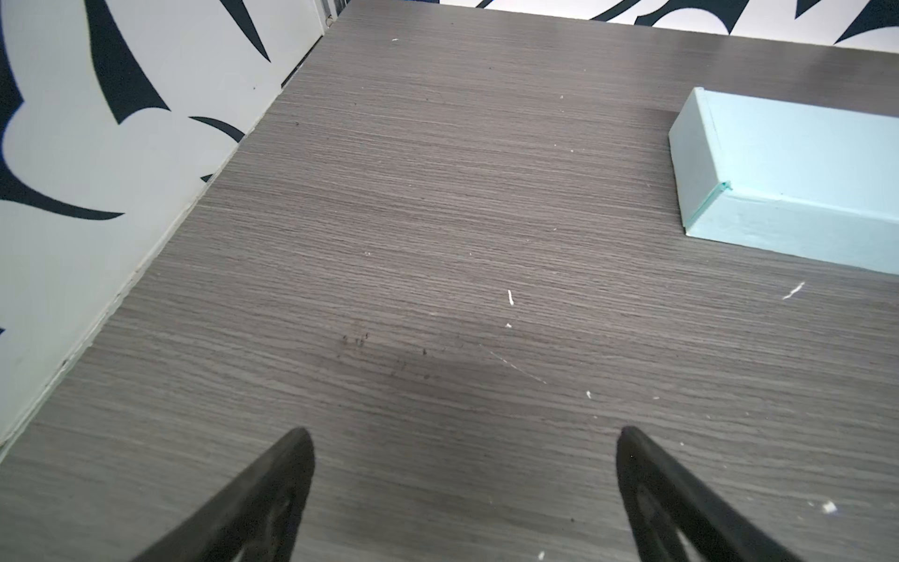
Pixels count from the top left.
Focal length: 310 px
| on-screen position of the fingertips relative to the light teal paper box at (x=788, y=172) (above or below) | below |
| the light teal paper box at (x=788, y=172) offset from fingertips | 0.213 m right; 0.049 m up; 0.144 m forward |
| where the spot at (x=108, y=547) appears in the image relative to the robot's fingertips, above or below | below |
